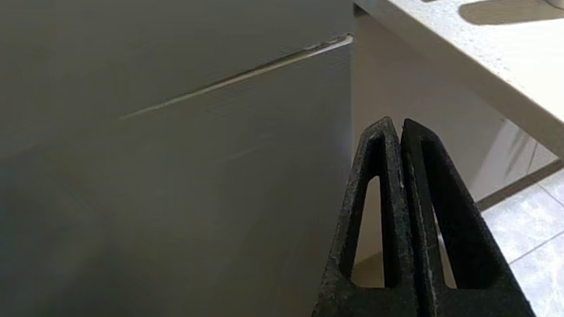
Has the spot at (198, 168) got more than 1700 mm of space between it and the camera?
Nope.

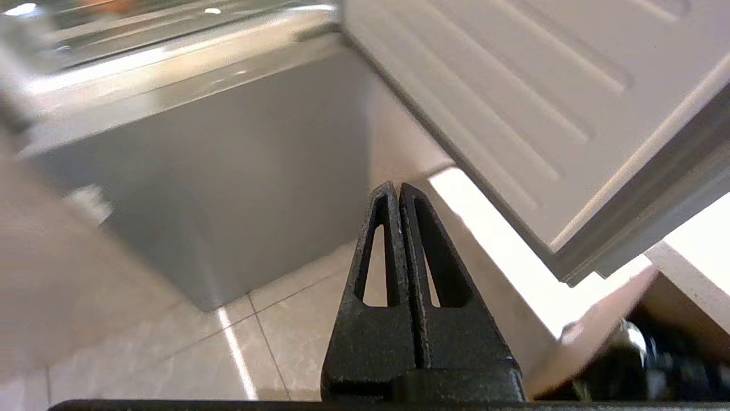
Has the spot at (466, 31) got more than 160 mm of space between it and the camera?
Yep.

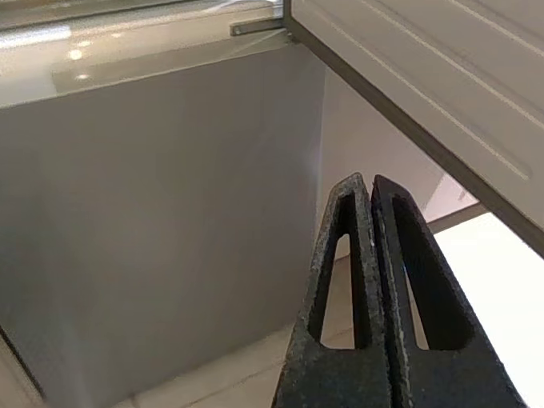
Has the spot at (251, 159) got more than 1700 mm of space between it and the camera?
Nope.

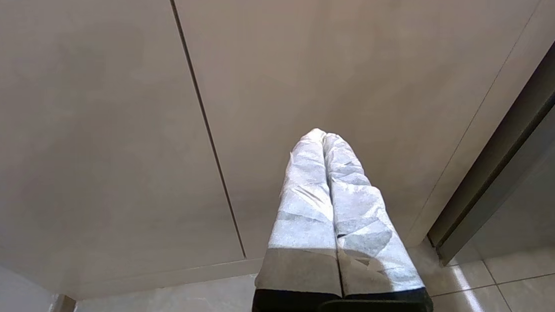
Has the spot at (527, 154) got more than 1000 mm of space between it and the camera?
Nope.

